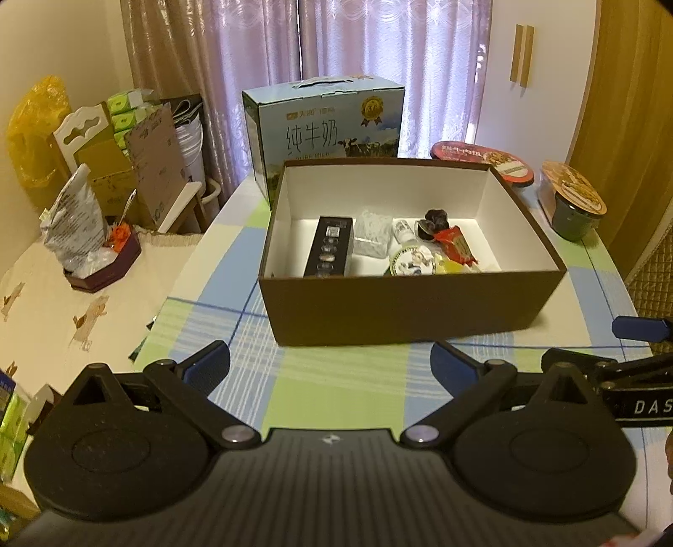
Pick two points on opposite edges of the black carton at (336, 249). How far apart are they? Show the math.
Real span: about 4.6 cm
Edges: (312, 244), (351, 252)
Span in the image = sqrt((351 - 312)^2 + (252 - 244)^2) = 40 px
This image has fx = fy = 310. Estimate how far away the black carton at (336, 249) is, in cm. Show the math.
Distance = focal length * real span / span in the image = 310 * 4.6 / 40 = 35.6 cm
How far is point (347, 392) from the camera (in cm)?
31.9
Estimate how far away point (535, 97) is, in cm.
67.8
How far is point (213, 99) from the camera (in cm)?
129.3
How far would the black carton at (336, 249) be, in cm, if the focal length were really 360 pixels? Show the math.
Distance = focal length * real span / span in the image = 360 * 4.6 / 40 = 41.4 cm
